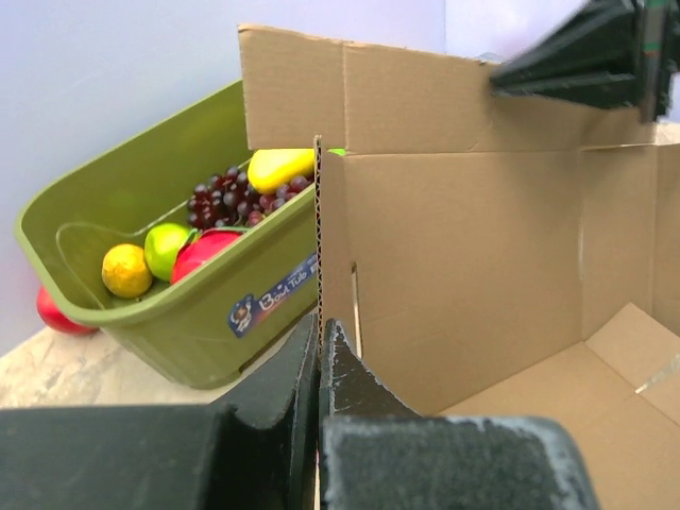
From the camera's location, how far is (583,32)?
23.3cm

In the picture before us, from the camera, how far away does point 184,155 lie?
0.541 meters

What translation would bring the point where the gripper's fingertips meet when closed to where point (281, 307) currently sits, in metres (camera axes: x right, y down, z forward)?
(-0.058, 0.025, 0.267)

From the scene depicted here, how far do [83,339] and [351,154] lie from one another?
0.461m

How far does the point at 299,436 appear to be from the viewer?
0.066 meters

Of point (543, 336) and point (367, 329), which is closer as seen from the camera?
point (367, 329)

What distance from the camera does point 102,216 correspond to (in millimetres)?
497

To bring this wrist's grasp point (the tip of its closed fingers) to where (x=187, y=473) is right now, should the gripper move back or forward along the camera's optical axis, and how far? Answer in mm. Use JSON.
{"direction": "back", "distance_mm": 117}

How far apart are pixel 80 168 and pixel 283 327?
29.1cm

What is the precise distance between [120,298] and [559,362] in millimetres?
491

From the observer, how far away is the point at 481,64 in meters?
0.264

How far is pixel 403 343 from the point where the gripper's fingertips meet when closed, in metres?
0.136

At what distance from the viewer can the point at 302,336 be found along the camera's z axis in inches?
4.74

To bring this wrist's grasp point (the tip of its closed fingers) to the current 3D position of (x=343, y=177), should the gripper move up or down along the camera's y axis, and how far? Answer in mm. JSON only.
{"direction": "up", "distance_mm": 69}

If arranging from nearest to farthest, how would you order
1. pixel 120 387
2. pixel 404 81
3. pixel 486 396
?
pixel 404 81, pixel 486 396, pixel 120 387

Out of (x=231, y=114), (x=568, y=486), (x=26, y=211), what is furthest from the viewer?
(x=231, y=114)

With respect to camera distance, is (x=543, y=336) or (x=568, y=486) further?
(x=543, y=336)

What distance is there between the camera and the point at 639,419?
0.336 metres

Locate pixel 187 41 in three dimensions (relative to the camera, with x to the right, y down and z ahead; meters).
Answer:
(-0.199, -0.270, 0.511)

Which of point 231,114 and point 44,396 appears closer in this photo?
point 44,396

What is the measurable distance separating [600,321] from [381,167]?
0.959 ft

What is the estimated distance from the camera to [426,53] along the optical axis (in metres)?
0.240

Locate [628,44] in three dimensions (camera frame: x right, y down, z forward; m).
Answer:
(0.160, -0.122, 0.233)

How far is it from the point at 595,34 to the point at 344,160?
0.160 metres

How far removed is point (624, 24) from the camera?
0.227 metres

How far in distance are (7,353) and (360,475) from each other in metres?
0.656

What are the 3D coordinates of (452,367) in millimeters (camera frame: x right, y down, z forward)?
(78, 81, 307)
